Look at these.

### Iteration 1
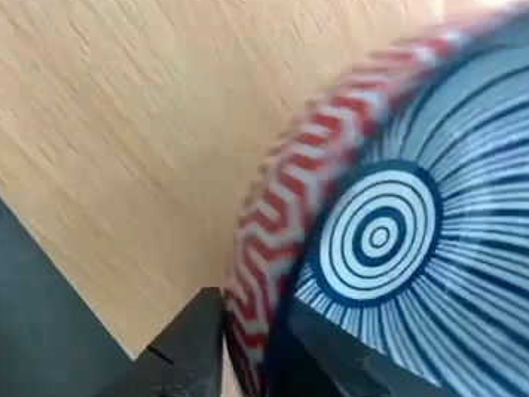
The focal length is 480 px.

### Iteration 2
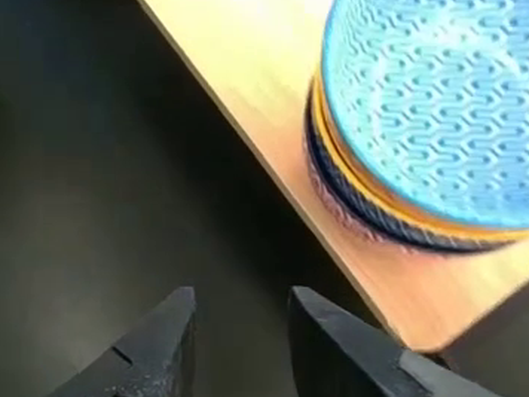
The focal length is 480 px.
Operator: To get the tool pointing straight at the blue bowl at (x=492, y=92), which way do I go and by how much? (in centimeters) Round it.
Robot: 9cm to the right; 4cm up
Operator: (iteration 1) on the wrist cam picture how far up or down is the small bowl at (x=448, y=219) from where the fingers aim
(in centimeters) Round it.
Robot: 2cm up
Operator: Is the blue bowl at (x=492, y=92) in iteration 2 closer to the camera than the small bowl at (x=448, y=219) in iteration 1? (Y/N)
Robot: N
